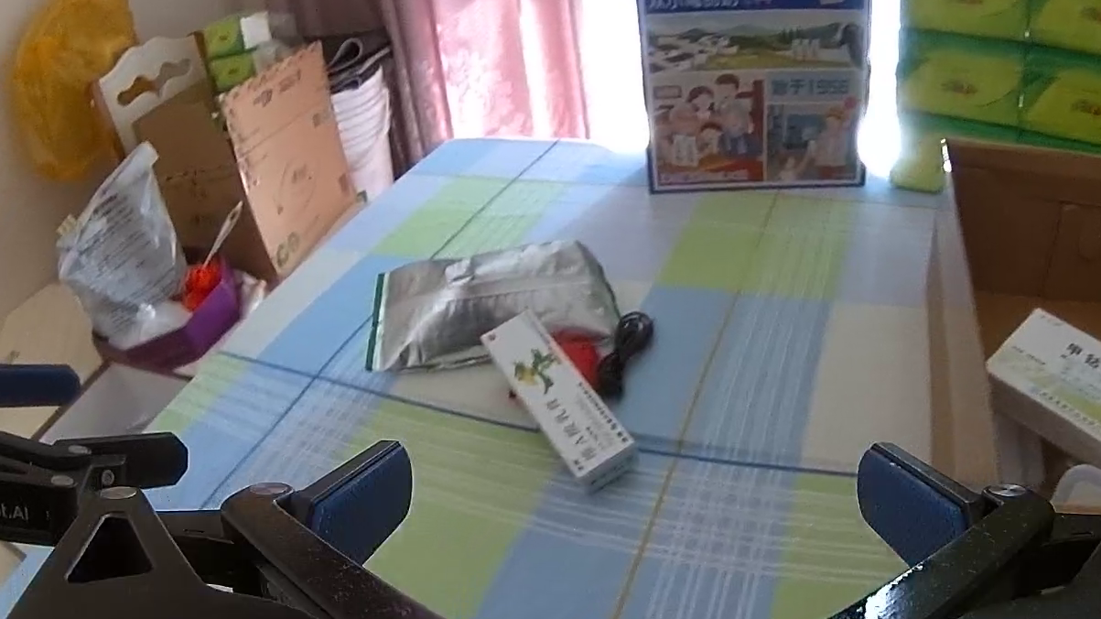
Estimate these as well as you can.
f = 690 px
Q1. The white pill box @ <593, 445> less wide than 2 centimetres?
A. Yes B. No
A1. B

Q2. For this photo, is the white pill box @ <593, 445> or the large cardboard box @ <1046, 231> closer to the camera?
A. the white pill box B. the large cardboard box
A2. A

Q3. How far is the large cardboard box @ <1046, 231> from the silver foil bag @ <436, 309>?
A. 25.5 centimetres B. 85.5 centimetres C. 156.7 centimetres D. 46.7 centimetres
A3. D

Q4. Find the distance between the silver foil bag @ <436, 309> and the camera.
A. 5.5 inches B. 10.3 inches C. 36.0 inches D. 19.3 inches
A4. D

